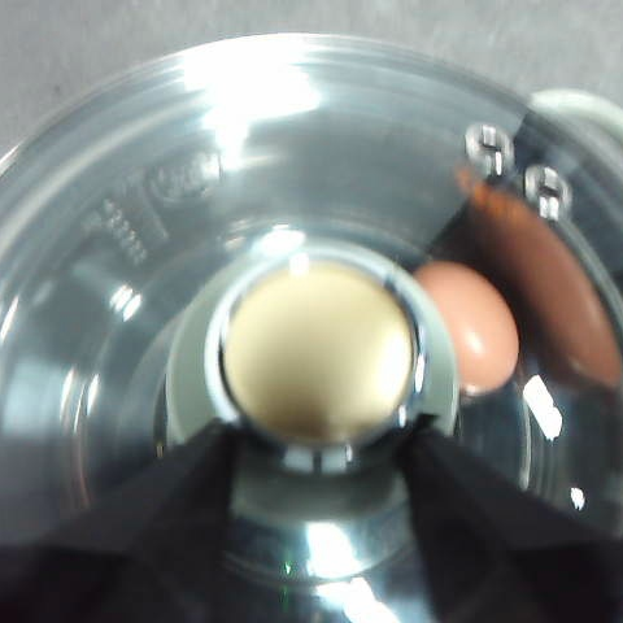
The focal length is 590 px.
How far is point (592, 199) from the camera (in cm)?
20.2
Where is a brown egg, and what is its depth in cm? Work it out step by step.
Location: (469, 329)
Edges: (449, 261), (500, 386)
Span in pixels = √((500 - 449)² + (386 - 261)²) = 135 px
Physical span ≈ 5.4 cm
Depth = focal length · physical span / span in pixels = 590 · 5.4 / 135 = 23.6 cm
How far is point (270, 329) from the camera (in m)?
0.11
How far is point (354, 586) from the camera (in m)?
0.14
